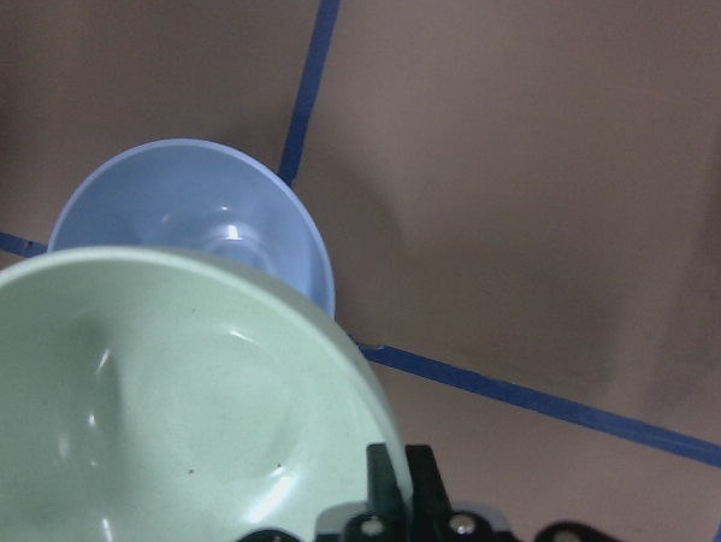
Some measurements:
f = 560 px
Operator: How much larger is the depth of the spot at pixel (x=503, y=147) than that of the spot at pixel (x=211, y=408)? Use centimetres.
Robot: 6.2
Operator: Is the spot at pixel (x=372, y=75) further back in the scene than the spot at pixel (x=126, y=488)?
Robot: Yes
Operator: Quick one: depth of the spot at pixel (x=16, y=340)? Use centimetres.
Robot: 17.6
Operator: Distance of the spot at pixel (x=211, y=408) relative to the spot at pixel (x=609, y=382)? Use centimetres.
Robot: 17.9
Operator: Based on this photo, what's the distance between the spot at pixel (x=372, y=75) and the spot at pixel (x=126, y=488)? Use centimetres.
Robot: 21.2
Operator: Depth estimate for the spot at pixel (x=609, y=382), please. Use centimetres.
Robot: 26.0
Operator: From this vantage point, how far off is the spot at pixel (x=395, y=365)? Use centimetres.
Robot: 27.8
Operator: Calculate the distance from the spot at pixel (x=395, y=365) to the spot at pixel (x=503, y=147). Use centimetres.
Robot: 11.7
